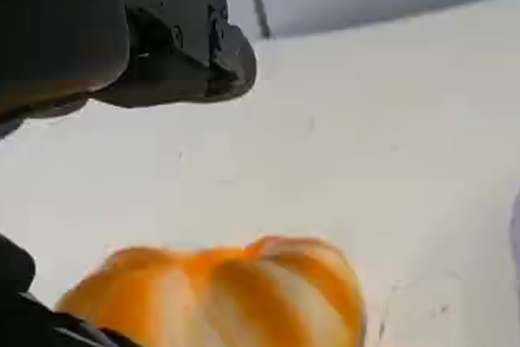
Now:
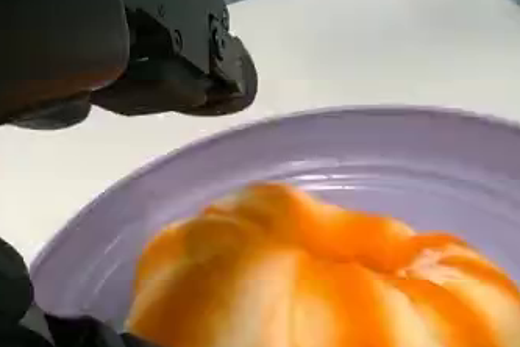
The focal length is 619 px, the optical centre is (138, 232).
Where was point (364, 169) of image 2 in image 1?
out of view
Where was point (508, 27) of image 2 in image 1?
out of view
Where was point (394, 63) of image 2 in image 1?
out of view
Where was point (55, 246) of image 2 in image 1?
out of view
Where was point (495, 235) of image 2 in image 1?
out of view
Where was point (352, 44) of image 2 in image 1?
out of view
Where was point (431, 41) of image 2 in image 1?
out of view
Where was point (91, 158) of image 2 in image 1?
out of view
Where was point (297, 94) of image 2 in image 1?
out of view
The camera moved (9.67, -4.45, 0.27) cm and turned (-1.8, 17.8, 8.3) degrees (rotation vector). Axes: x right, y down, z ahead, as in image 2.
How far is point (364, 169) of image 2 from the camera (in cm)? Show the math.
In image 1: out of view, so can't triangulate
Estimated depth ≈ 23.1 cm
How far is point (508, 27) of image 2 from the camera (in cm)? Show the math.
In image 1: out of view, so can't triangulate
Estimated depth ≈ 29.6 cm
